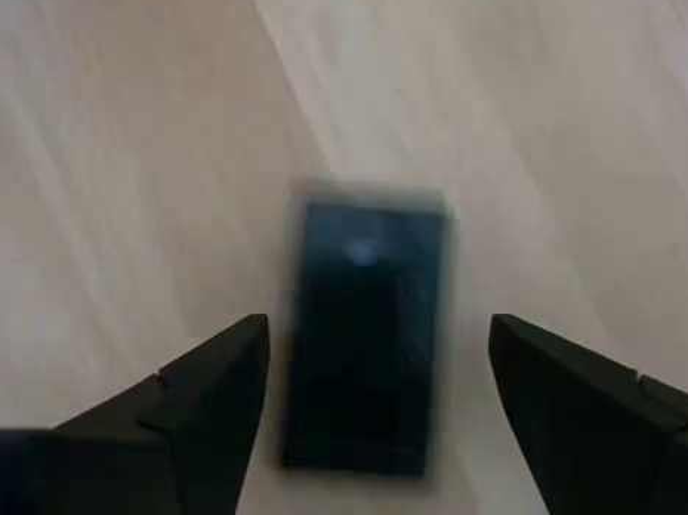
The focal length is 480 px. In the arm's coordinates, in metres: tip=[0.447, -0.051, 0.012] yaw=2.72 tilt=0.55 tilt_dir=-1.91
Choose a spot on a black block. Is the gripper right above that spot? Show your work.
Black block: at (366, 369)
Going straight down, the gripper lands at: (378, 332)
Error right in the picture ≈ -0.003 m
Error up in the picture ≈ -0.009 m
Picture right, in the arm's axes = (cos(yaw), sin(yaw)) = (cos(2.72), sin(2.72)) = (-0.912, 0.409)
Picture up, in the arm's axes = (-sin(yaw), cos(yaw)) = (-0.409, -0.912)
Move = error right * picture right + error up * picture up = -0.003 * (-0.912, 0.409) + (-0.009) * (-0.409, -0.912) = (0.006, 0.007) m
Target = tip + move = (0.447, -0.051) + (0.006, 0.007) = (0.453, -0.044) m
Length of the move = sqrt(0.006^2 + 0.007^2) = 0.009 m
Lined up (within 0.02 m)? 0.009 < 0.02, so yes
